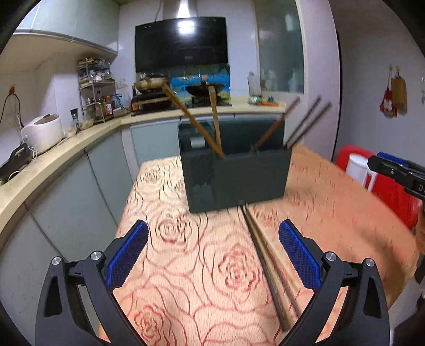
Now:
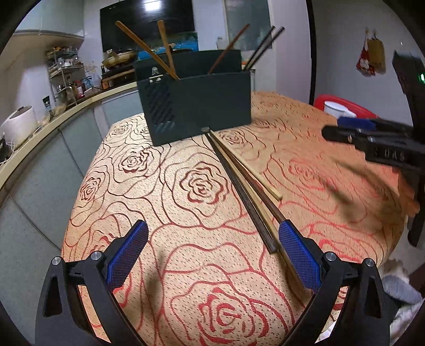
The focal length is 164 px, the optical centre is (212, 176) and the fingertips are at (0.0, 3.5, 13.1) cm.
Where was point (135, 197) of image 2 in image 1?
[176, 273]
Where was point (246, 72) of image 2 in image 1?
[288, 152]
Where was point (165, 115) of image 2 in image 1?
[206, 186]
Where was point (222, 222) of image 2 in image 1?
[252, 307]
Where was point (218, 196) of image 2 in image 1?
[250, 284]
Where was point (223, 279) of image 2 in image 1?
out of view
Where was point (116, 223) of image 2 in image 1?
[160, 296]
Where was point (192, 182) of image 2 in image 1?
[229, 267]
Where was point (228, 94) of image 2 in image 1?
[268, 173]
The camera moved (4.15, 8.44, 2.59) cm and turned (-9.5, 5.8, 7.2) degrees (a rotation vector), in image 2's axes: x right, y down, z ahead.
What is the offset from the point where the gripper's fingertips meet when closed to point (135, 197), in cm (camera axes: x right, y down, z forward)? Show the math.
In image 1: (176, 273)
Lens distortion: too large to triangulate
Depth by eye ≈ 19.2 cm
Right of the camera ≈ -9.8 cm
Down from the camera ≈ 2.7 cm
Offset = (right, down, depth) - fingertips = (-9.8, 2.7, 19.2) - (0.0, 3.5, 13.1) = (-9.8, -0.8, 6.1) cm
If I closed now, would that point be between the fingertips? no
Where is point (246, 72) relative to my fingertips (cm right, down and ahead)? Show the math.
In image 1: (288, 152)
Lens distortion: too large to triangulate
Depth by eye ≈ 25.7 cm
Right of the camera ≈ 6.4 cm
Down from the camera ≈ -19.4 cm
Offset = (right, down, depth) - fingertips = (6.4, -19.4, 25.7) - (0.0, 3.5, 13.1) = (6.4, -22.9, 12.6) cm
If I closed now, would that point be between the fingertips? no
